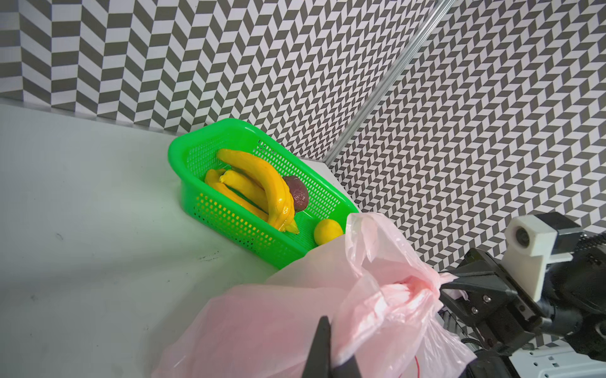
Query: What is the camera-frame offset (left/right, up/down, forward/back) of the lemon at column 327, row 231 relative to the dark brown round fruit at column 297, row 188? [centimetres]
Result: Right: 6.7 centimetres / down: 9.4 centimetres / forward: 1.0 centimetres
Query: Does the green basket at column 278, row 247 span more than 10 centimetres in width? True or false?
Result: True
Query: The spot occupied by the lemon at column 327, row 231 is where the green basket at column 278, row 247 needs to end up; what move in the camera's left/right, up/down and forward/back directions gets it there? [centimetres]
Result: Right: 8.3 centimetres / up: 1.0 centimetres / forward: 13.6 centimetres
